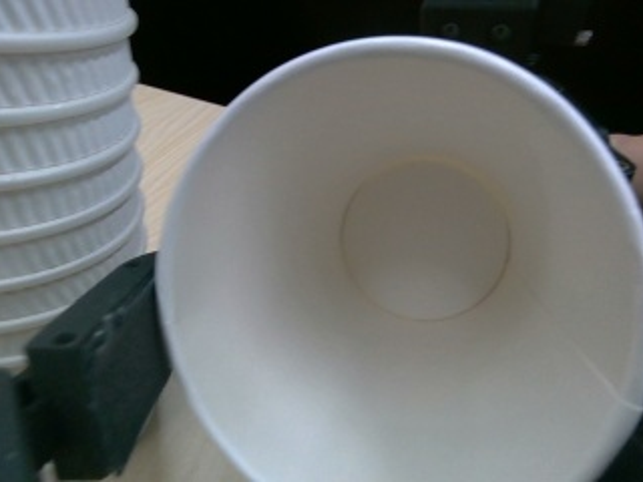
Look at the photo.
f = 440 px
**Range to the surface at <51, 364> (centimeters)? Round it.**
6

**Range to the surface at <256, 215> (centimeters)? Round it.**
8

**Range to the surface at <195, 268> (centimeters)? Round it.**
7

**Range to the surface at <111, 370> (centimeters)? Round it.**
6

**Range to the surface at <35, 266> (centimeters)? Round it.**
11

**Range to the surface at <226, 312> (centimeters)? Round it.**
8

